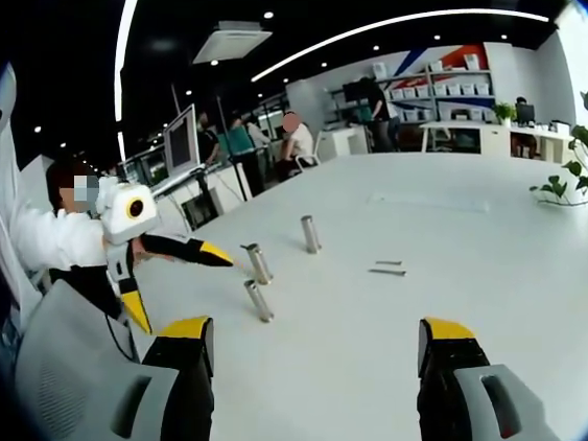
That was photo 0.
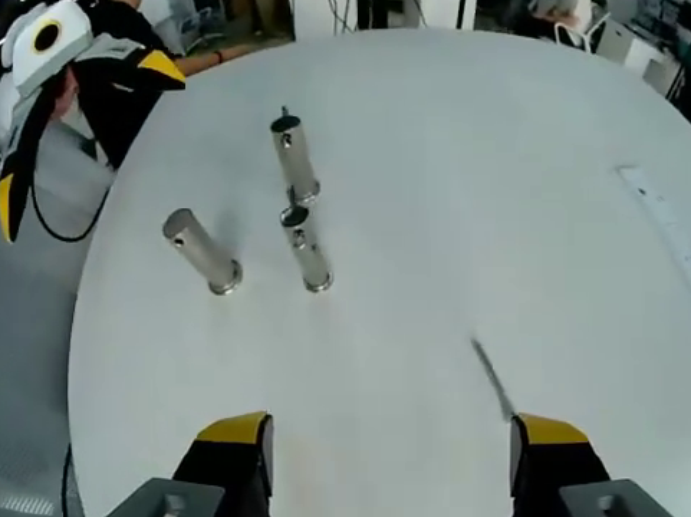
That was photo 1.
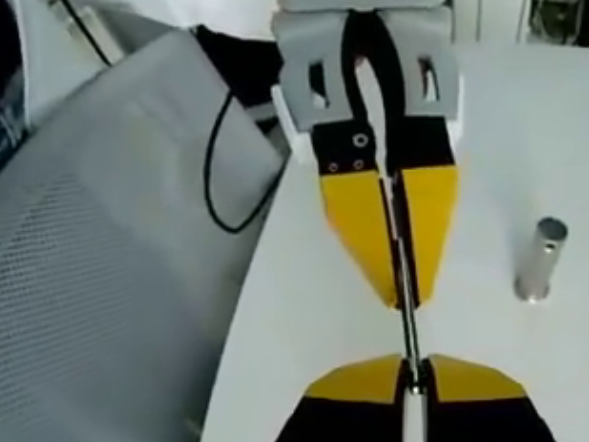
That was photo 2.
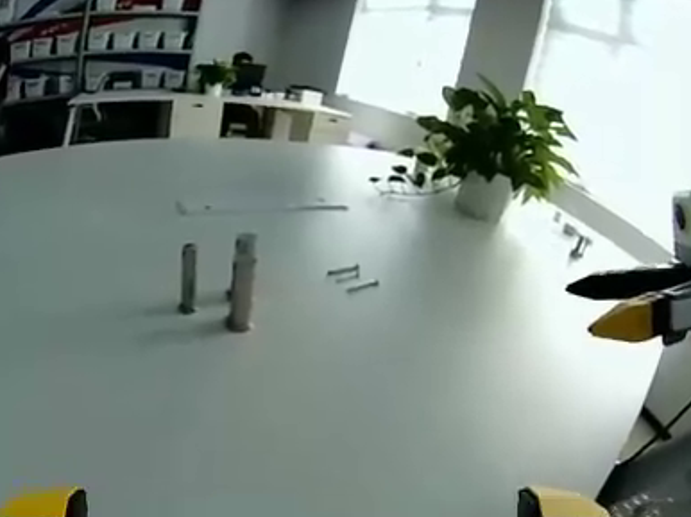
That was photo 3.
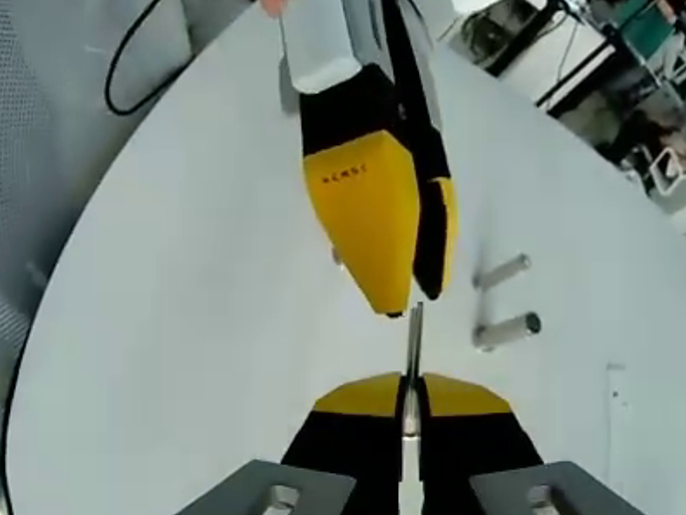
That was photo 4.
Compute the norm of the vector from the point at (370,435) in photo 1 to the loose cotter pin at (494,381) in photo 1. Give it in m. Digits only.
0.073
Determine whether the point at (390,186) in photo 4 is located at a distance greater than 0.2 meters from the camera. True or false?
false
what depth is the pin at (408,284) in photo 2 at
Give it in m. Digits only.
0.133
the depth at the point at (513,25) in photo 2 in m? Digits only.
1.614
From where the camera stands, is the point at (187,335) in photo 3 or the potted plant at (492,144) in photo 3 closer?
point at (187,335) in photo 3
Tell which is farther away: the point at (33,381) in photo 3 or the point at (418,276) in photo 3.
point at (418,276) in photo 3
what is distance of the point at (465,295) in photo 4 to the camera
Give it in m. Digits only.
0.325
